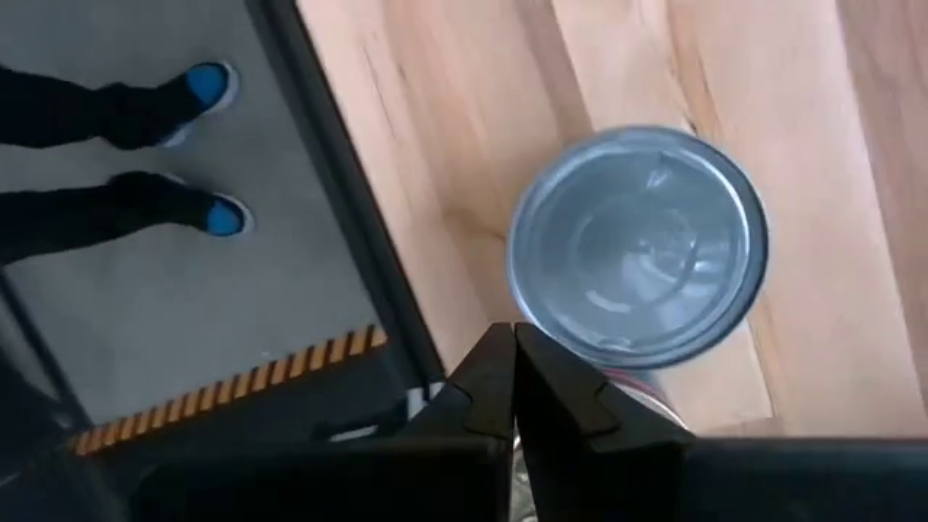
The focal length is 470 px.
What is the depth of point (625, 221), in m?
0.16
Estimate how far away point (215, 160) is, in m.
1.12
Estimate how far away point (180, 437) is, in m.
1.32
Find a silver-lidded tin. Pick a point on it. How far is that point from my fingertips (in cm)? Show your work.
Where the fingertips would meet: pixel (517, 342), depth ≈ 10.9 cm
Silver-lidded tin: pixel (635, 253), depth ≈ 15.7 cm
Forward = object depth - fingertip depth = 15.7 - 10.9 = 4.8 cm
Right of the fingertips ≈ 4.4 cm
Down from the fingertips ≈ -2.2 cm
Total distance = √(forward² + right² + down²) = √(4.8² + 4.4² + (-2.2)²) = 6.9 cm
